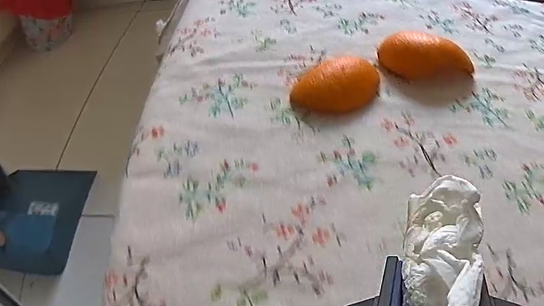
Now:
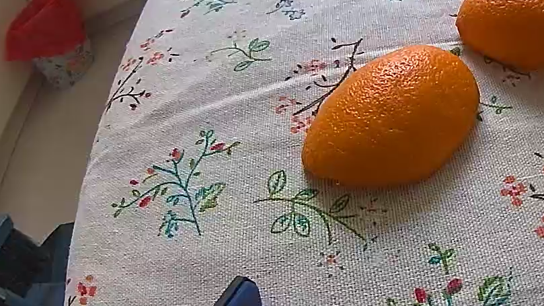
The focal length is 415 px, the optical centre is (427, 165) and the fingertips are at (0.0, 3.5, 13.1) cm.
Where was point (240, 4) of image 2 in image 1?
[258, 16]
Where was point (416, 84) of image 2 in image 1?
[351, 71]
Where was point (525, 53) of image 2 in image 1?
[408, 70]
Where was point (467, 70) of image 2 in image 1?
[376, 73]
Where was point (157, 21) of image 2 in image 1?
[203, 12]
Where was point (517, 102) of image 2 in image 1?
[398, 92]
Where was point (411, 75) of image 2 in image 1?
[349, 67]
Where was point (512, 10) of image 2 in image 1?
[405, 48]
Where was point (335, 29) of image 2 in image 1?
[313, 42]
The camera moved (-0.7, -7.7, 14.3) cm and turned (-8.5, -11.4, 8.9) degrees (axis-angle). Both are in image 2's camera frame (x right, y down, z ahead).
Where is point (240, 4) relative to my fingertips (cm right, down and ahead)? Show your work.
Same point in image 1: (258, 16)
Lens distortion: too large to triangulate
Depth: about 19.6 cm
Right of the camera: about -10.1 cm
Down from the camera: about -8.7 cm
From the fingertips = (right, down, depth) - fingertips = (-10.1, -8.7, 19.6) - (0.0, 3.5, 13.1) = (-10.1, -12.2, 6.5) cm
Between the fingers? no
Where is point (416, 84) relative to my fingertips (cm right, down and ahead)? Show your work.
Same point in image 1: (351, 71)
Lens distortion: too large to triangulate
Depth: about 13.8 cm
Right of the camera = (x - centre x) * depth / focal length = (416 - 427) * 13.8 / 415 = -0.4 cm
Down from the camera = (y - centre y) * depth / focal length = (84 - 165) * 13.8 / 415 = -2.7 cm
From the fingertips = (right, down, depth) - fingertips = (-0.4, -2.7, 13.8) - (0.0, 3.5, 13.1) = (-0.4, -6.2, 0.7) cm
Between the fingers? no
